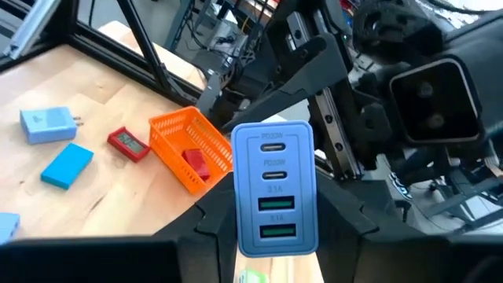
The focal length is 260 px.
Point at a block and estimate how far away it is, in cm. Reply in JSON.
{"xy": [67, 165], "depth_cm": 34.4}
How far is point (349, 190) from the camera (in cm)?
15.8
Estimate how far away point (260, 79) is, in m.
0.50
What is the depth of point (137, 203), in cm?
37.7
